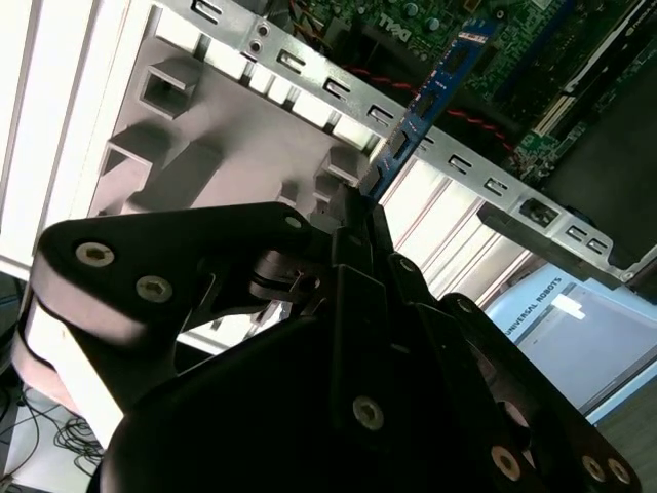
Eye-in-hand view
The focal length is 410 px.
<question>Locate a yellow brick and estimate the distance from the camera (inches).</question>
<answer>yellow brick not found</answer>
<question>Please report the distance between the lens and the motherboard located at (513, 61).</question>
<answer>about 12.2 inches</answer>
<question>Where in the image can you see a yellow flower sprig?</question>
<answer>no yellow flower sprig in view</answer>
